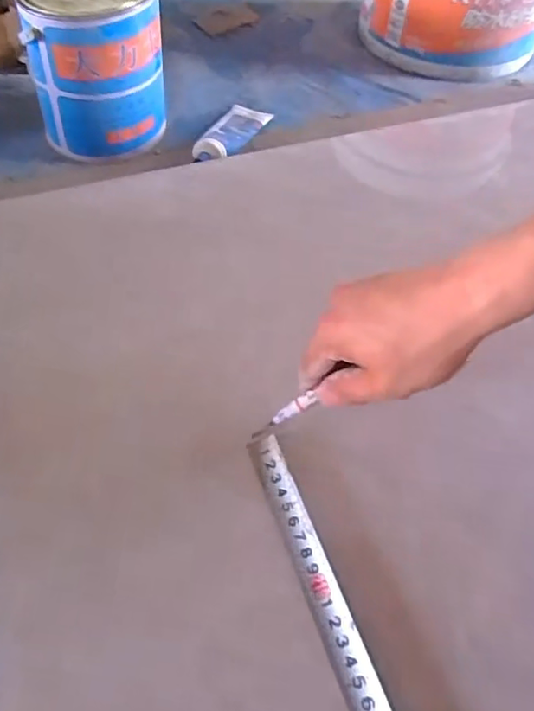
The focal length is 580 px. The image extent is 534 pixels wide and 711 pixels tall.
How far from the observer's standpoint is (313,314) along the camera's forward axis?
53.2 centimetres

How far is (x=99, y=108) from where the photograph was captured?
0.637 meters

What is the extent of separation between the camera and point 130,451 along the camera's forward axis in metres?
0.441

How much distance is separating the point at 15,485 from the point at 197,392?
150 millimetres

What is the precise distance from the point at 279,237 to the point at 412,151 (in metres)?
0.204

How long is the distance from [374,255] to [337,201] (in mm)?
80

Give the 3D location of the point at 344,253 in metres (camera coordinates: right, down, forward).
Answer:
(0.074, -0.103, 0.575)

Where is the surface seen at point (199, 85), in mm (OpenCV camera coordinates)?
(-97, -396, 789)

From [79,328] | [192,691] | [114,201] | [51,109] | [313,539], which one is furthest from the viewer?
[51,109]

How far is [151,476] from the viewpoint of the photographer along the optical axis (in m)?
0.435

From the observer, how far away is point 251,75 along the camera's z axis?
82.7 cm

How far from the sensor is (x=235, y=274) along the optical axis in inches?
21.50

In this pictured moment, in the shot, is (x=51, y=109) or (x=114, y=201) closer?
(x=114, y=201)

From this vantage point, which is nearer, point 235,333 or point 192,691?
point 192,691

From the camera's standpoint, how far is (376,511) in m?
0.427

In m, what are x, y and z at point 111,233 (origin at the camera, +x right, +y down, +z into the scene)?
(-0.153, -0.119, 0.543)

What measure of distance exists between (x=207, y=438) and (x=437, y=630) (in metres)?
0.182

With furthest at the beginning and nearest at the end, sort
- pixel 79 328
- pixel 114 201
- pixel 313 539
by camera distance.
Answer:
pixel 114 201
pixel 79 328
pixel 313 539

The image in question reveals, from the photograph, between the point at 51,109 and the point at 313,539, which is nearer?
the point at 313,539

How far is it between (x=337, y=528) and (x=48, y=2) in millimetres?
592

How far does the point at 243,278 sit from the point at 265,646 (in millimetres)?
291

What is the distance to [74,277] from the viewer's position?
1.697ft

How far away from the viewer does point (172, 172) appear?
60.7cm
